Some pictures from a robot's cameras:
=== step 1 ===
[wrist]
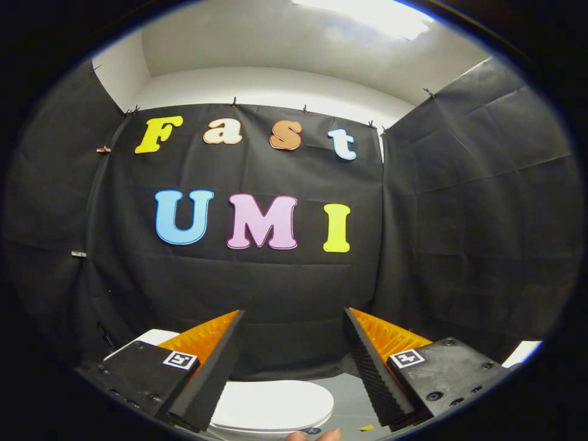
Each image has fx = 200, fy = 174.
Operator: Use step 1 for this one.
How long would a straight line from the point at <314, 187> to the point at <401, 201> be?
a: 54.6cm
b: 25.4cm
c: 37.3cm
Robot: a
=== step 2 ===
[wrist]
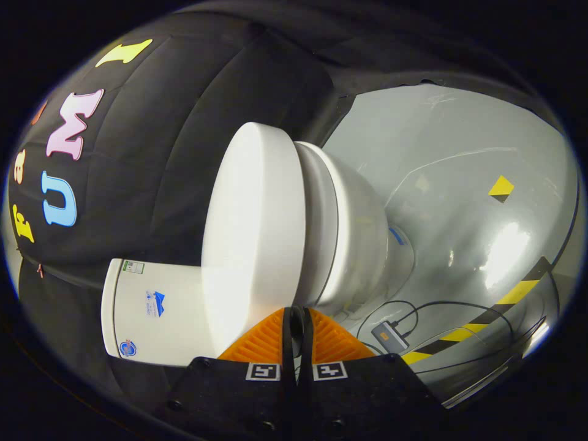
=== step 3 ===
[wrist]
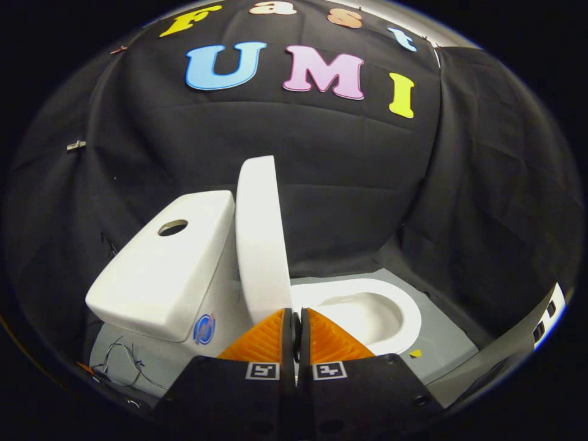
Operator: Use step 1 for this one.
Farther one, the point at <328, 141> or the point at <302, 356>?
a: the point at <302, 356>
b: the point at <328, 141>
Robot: b
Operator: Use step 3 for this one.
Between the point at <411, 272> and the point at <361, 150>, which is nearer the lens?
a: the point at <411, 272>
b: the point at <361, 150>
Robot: b
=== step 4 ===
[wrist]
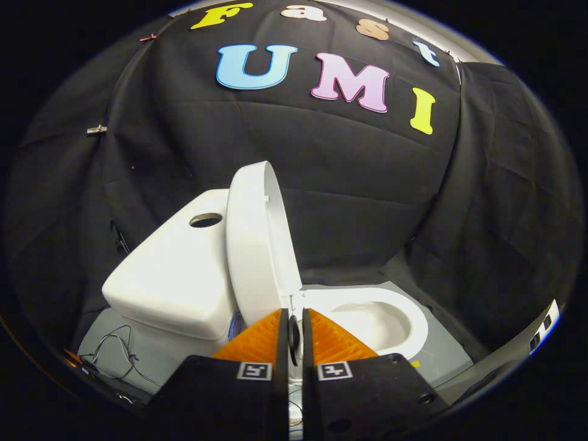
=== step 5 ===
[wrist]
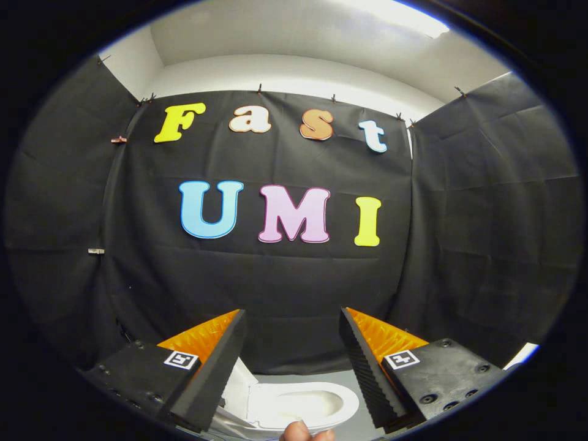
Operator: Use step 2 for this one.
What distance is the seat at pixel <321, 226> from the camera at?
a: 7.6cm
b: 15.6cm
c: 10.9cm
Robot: b
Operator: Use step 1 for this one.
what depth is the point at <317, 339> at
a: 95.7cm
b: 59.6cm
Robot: a
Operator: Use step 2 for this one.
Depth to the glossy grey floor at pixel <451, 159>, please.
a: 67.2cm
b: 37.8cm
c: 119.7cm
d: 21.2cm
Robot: b
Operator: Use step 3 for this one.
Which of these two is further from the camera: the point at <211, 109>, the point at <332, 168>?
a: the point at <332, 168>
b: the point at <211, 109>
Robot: a
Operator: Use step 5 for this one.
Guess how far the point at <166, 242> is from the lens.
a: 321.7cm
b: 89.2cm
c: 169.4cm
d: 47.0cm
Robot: b
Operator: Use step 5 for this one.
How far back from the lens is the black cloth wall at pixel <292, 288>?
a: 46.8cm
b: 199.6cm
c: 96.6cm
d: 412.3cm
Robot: c
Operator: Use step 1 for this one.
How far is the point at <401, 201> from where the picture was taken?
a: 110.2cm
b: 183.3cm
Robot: a
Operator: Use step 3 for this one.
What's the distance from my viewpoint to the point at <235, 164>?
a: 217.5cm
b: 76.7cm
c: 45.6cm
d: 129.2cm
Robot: b
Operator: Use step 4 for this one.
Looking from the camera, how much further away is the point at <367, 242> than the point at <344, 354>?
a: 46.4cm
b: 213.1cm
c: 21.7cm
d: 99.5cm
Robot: d
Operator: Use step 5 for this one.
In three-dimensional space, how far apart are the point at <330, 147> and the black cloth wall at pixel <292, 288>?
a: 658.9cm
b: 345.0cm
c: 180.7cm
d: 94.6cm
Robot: d
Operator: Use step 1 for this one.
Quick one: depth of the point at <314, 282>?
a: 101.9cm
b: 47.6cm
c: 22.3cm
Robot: a
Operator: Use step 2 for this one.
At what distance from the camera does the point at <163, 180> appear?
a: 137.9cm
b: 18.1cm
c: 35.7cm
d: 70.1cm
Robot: d
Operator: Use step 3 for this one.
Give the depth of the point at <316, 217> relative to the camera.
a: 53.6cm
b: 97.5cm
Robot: b
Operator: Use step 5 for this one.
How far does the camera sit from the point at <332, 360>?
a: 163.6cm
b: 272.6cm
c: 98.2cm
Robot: c
